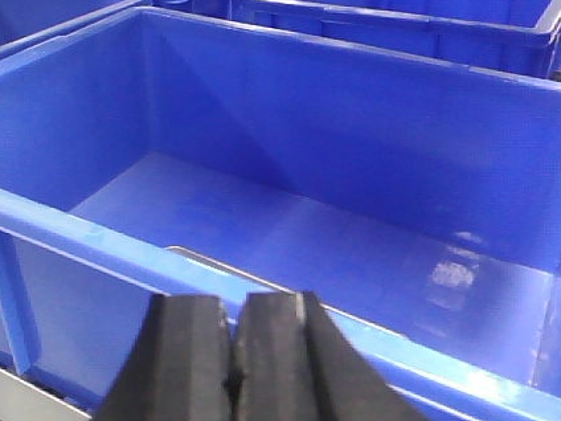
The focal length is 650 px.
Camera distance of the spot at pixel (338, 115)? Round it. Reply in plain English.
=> The estimated depth of the spot at pixel (338, 115) from the camera is 24 inches.
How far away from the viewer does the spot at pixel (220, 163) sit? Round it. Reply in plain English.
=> Seen from the camera, the spot at pixel (220, 163) lies at a depth of 28 inches.
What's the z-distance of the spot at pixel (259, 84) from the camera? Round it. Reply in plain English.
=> The distance from the camera to the spot at pixel (259, 84) is 25 inches.
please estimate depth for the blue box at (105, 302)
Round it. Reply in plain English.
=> From the lens, the blue box at (105, 302) is about 15 inches away.
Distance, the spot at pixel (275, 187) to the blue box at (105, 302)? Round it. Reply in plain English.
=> The distance of the spot at pixel (275, 187) from the blue box at (105, 302) is about 13 inches.
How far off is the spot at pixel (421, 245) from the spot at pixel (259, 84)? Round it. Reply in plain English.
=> The real-world distance between the spot at pixel (259, 84) and the spot at pixel (421, 245) is approximately 9 inches.
